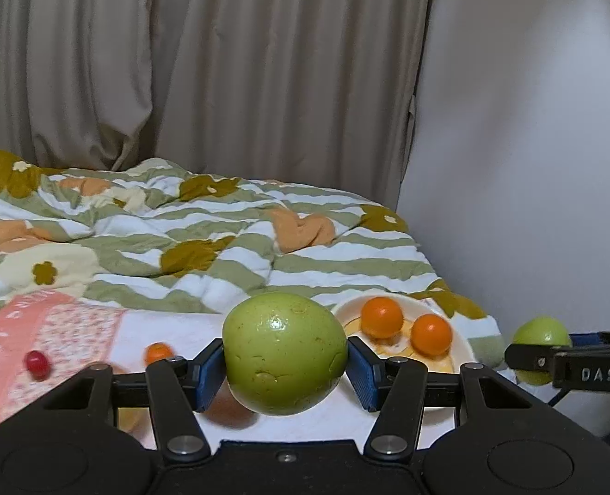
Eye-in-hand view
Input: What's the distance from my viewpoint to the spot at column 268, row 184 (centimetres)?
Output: Approximately 133.5 cm.
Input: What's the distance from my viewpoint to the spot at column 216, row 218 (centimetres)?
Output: Approximately 103.1 cm.
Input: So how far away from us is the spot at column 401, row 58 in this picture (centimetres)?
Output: Approximately 128.1 cm.
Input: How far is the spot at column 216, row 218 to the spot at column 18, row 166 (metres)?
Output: Approximately 0.739 m.
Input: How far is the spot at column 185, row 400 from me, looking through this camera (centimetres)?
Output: Approximately 7.8 cm.
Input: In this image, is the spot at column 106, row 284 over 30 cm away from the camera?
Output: Yes.
